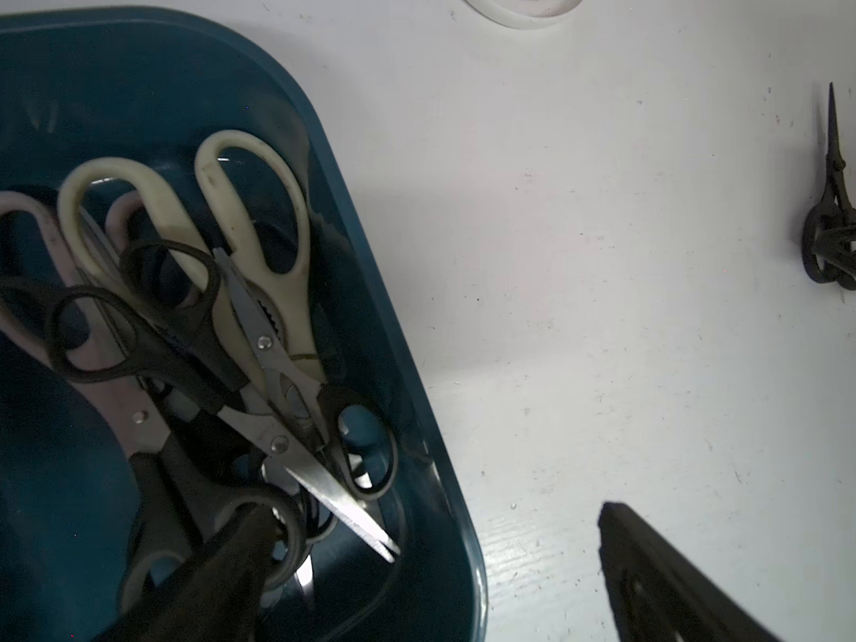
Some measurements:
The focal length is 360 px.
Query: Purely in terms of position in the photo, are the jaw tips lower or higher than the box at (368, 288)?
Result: In the photo, the jaw tips appear lower than the box at (368, 288).
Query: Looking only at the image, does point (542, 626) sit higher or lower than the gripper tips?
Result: In the image, point (542, 626) appears lower than the gripper tips.
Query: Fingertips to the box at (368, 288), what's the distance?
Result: From the end effector fingertips to the box at (368, 288) it is 7.0 cm.
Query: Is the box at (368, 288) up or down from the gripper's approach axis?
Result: To aim directly at the box at (368, 288), the end effector must shift, in its own frame, up.
